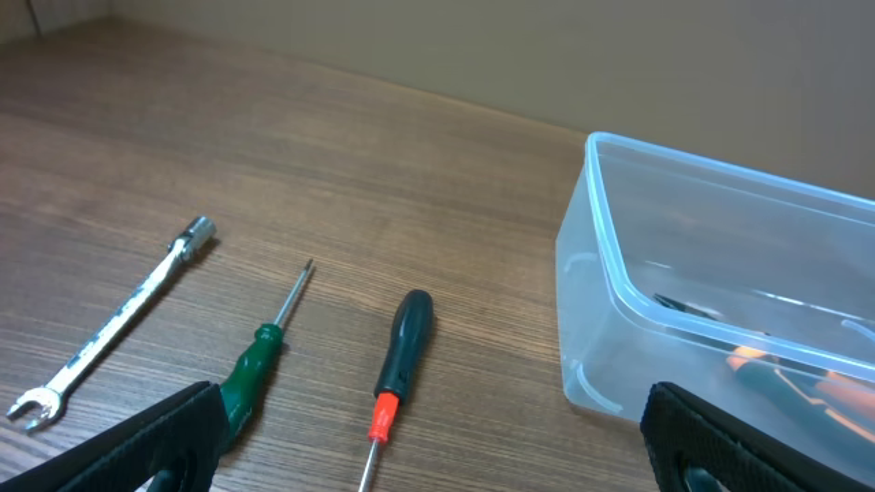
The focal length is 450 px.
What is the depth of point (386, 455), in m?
0.218
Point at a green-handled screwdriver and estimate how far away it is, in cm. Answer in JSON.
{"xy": [244, 383], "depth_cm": 22.0}
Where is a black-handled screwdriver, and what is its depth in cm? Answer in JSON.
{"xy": [414, 315], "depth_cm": 26.9}
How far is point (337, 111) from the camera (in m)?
0.489
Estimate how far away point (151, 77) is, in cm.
47.3
